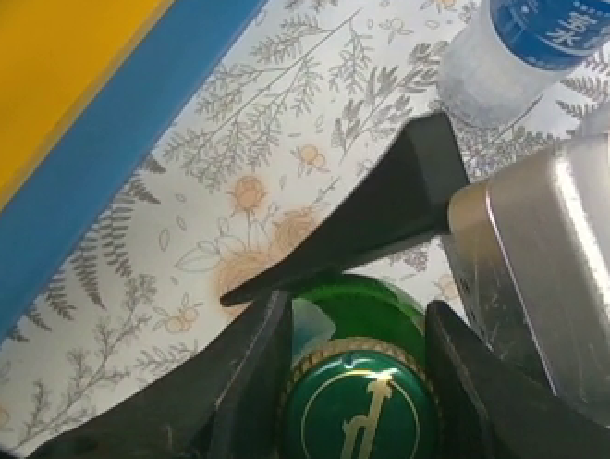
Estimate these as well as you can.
What's the depth to the spot at <479, 450>? No need to be exact. 7 centimetres.
What's the depth to the spot at <280, 13>? No need to be exact. 46 centimetres.
What's the depth to the spot at <544, 289>? No need to be exact. 11 centimetres.
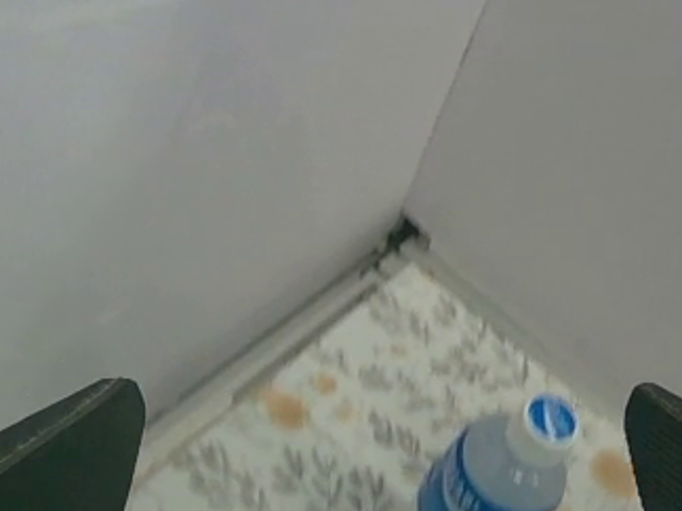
What's the depth to the spot at <428, 118>? No need to be exact. 65 centimetres.
What's the depth to the spot at <453, 68>? No need to be exact. 62 centimetres.
What's the depth to the spot at <135, 249>? No need to be exact. 43 centimetres.
